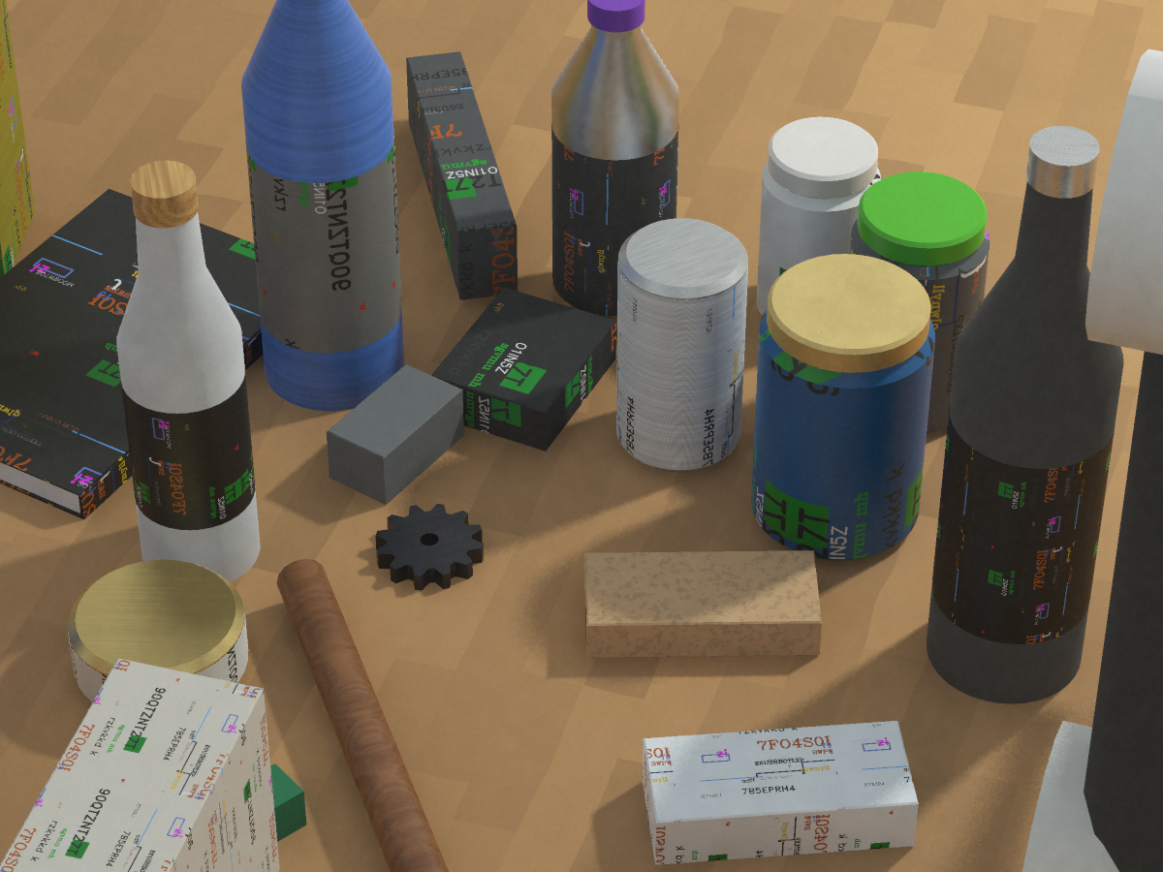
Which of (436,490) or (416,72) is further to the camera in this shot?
(416,72)

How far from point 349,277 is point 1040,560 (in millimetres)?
401

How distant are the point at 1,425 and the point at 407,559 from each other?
0.237 metres

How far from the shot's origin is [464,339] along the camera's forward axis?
66.84 inches

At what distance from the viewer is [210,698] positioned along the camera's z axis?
4.028 feet

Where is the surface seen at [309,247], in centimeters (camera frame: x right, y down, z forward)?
(-14.0, -9.7, 162.5)

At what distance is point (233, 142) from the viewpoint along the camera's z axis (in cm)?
188.6

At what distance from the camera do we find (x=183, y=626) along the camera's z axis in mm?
1517

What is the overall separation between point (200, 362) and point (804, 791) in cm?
34.9

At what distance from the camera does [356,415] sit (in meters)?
1.642

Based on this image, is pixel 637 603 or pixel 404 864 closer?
pixel 404 864

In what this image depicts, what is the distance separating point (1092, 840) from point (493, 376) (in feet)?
1.677

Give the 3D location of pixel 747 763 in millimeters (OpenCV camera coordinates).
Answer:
(76, 151, 1456)

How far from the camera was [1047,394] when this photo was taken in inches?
55.33

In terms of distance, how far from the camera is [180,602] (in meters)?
1.530

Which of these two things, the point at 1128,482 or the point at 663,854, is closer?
the point at 1128,482

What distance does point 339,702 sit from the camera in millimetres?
1495
